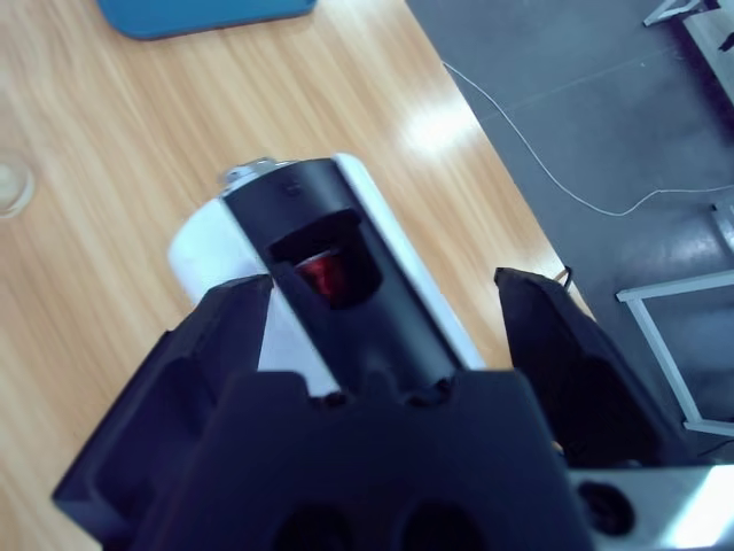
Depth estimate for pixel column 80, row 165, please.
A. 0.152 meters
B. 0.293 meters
B
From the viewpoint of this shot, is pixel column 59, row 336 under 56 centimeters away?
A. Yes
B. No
A
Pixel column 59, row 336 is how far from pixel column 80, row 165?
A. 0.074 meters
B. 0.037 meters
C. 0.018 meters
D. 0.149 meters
D
